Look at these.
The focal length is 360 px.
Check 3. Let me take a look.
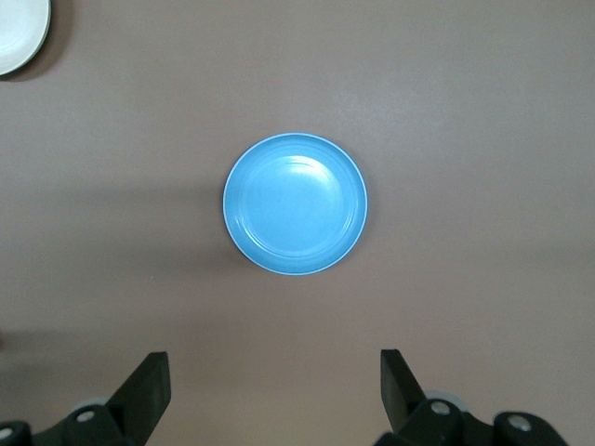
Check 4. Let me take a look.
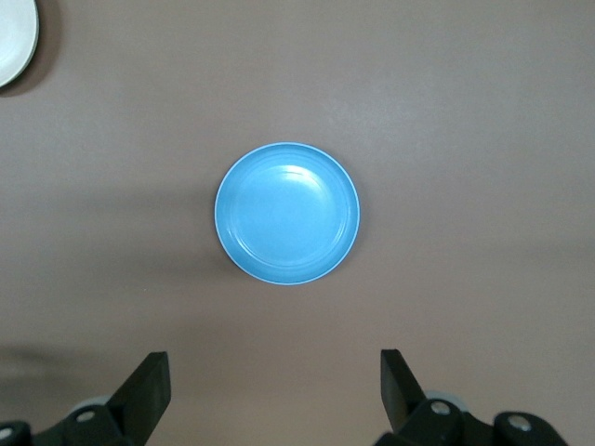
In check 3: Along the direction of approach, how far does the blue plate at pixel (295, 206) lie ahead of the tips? 354 mm
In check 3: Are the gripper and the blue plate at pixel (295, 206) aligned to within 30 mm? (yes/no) no
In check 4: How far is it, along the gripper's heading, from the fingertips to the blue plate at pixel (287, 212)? 350 mm
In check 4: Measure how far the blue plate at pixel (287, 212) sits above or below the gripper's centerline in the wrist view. 37 mm up
